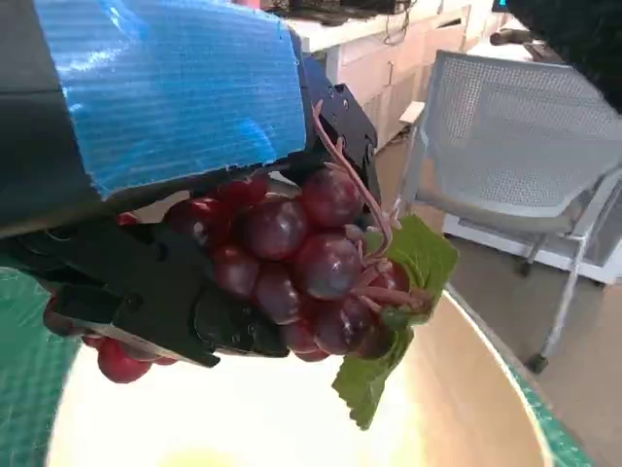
The camera sees pixel x=222, y=390 at a depth of 25.5 centimeters.
Pixel x=351, y=445 has a depth from the camera of 22.8 centimeters.
As the crow flies, pixel x=222, y=390 to pixel x=305, y=448 is 6.7 centimeters.
The distance from the camera to pixel x=17, y=357 exceeds that to pixel x=305, y=448 by 4.8 centimeters.
A straight line from pixel x=351, y=445 to pixel x=22, y=413 would be 20.8 centimeters long.
The actual distance between pixel x=451, y=370 and pixel x=17, y=357 is close to 30.7 centimeters.
From the lens, pixel x=451, y=370 is about 25.0 centimeters away.
